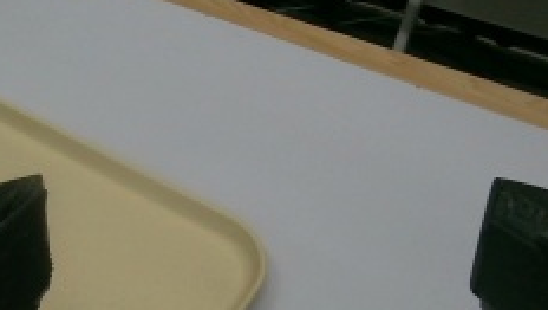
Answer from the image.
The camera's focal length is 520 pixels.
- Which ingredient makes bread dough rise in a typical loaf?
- Yeast
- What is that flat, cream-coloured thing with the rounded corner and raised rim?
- It looks like a plastic tray.
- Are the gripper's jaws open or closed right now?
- Open, with a wide gap.
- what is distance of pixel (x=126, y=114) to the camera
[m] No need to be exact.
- 0.34 m
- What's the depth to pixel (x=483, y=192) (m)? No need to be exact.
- 0.33 m
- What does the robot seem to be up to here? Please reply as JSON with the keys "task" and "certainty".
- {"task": "unclear; the gripper is over a table and holding nothing", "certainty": "low"}
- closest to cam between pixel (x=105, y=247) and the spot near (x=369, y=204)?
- Pixel (x=105, y=247)
